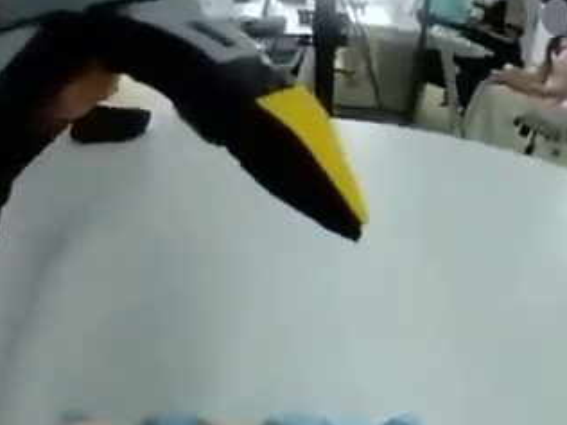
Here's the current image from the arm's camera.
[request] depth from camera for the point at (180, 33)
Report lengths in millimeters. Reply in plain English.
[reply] The point at (180, 33) has a depth from the camera of 124 millimetres.
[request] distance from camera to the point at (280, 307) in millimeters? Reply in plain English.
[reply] The estimated depth of the point at (280, 307) from the camera is 208 millimetres.
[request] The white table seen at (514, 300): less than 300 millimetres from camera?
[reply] Yes
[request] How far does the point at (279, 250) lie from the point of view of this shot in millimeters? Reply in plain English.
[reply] Judging by eye, the point at (279, 250) is 248 millimetres from the camera.
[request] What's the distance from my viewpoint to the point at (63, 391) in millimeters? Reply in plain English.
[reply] Along the camera's viewing axis, the point at (63, 391) is 151 millimetres out.
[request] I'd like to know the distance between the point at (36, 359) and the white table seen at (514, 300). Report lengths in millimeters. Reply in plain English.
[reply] The white table seen at (514, 300) lies at a distance from the point at (36, 359) of about 307 millimetres.
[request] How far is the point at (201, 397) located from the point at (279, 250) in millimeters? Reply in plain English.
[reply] Between the point at (201, 397) and the point at (279, 250), the distance is 114 millimetres.
